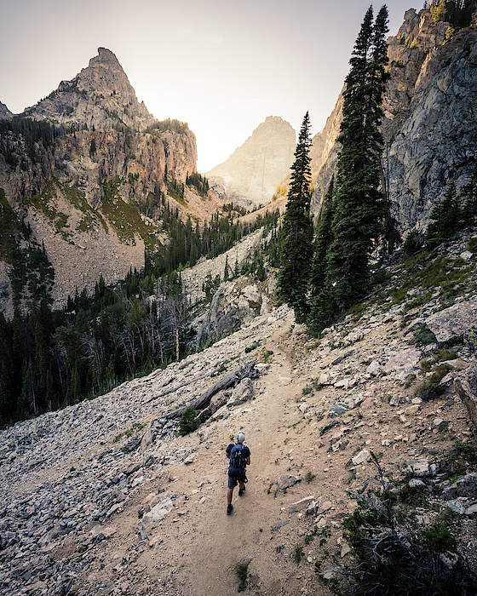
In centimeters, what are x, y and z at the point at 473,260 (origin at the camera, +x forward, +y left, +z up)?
(1113, -1013, 164)

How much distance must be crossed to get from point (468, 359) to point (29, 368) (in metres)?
74.0

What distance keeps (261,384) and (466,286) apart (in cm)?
1023

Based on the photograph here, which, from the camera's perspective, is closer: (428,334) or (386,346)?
(428,334)

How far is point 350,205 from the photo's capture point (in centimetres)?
1650

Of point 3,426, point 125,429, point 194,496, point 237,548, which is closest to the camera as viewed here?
point 237,548

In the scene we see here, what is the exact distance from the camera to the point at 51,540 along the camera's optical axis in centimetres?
966

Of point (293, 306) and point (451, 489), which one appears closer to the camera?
point (451, 489)

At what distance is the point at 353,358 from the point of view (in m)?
11.1

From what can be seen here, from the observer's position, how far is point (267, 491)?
281 inches

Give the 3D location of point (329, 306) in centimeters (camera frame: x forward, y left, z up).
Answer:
(1723, -606, -54)

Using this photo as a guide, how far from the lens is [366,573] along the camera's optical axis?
338 centimetres

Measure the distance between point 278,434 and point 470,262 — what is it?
10907 millimetres

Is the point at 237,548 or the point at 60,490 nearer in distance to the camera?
the point at 237,548

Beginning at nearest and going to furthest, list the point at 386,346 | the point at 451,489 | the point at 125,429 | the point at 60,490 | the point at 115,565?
the point at 451,489, the point at 115,565, the point at 386,346, the point at 60,490, the point at 125,429

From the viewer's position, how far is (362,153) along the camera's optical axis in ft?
52.8

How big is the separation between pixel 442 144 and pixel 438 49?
61.5 feet

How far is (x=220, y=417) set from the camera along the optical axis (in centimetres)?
1344

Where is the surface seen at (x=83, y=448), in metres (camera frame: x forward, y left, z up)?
(20.52, 12.36, -11.96)

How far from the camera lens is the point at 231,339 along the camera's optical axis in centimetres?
3145

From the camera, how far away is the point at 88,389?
173 feet

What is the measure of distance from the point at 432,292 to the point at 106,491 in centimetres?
1681

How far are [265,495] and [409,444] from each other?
3.98 m
